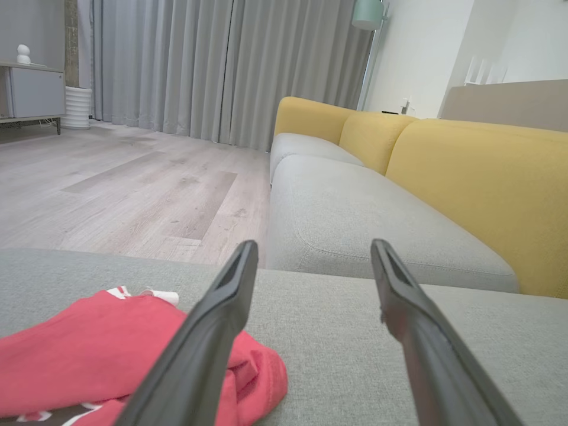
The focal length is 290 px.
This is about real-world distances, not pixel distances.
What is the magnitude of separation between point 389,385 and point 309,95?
11.656 ft

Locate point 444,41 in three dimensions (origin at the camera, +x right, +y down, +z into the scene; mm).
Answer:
(1006, -1083, 1738)

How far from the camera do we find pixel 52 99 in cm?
228.8

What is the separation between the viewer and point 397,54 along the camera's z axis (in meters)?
2.494

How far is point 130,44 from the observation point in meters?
3.205

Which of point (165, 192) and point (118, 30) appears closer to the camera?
point (165, 192)

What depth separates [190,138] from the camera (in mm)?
3483

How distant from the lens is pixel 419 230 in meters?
0.668

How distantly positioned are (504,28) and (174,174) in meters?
2.191

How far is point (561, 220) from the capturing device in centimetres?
57.7

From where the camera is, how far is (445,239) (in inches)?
25.93

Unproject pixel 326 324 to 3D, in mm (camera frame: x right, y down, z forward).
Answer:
(43, 113, 283)

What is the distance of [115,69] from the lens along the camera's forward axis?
327.5 cm

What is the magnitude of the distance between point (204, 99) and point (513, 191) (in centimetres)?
331.0

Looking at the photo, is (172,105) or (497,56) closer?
(497,56)

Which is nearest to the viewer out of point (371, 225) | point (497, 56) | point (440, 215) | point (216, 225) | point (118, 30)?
point (371, 225)

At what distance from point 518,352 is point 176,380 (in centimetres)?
36.5

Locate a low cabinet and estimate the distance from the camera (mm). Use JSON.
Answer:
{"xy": [34, 92], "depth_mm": 2111}
